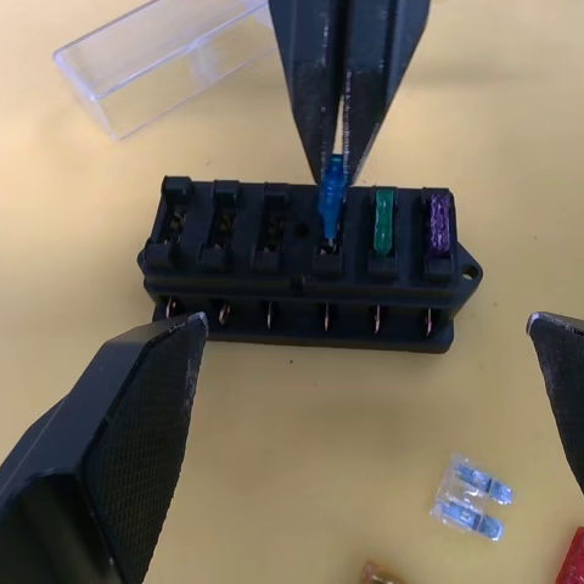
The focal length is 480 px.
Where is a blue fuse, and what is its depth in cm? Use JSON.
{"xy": [331, 207], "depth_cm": 12.5}
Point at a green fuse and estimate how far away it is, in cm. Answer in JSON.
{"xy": [382, 222], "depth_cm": 13.1}
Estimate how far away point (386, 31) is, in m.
0.094
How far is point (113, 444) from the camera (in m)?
0.062
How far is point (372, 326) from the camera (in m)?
0.144
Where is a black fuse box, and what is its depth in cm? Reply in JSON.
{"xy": [298, 275], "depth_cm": 13.0}
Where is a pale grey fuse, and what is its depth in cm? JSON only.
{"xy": [470, 498], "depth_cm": 12.5}
